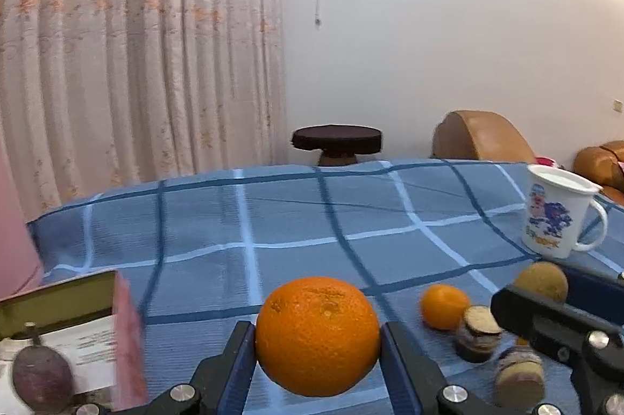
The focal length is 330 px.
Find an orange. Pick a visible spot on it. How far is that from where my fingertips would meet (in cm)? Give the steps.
Where the fingertips would meet: at (314, 331), depth ≈ 13.1 cm
Orange: at (316, 326), depth ≈ 10.5 cm
Ahead = object depth - fingertip depth = 10.5 - 13.1 = -2.6 cm
Right of the fingertips ≈ 0.1 cm
Down from the fingertips ≈ -0.8 cm
Distance = √(ahead² + right² + down²) = √((-2.6)² + 0.1² + (-0.8)²) = 2.7 cm
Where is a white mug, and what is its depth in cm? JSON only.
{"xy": [558, 196], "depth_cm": 29.7}
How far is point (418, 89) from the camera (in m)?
2.259
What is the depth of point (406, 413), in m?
0.079
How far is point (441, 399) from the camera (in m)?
0.074
